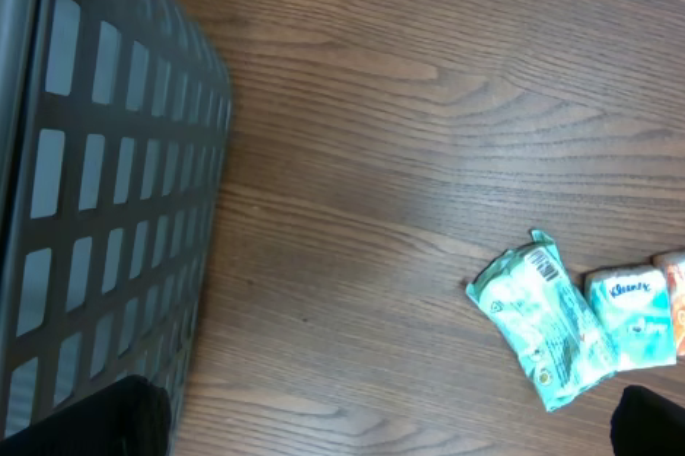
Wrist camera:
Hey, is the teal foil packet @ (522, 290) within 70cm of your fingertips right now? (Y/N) Y
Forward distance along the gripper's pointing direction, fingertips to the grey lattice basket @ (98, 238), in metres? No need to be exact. 0.08m
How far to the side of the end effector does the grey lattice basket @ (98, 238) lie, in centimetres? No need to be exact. 10cm to the left
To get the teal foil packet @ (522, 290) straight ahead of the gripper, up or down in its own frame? down
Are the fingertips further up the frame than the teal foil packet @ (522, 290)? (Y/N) N
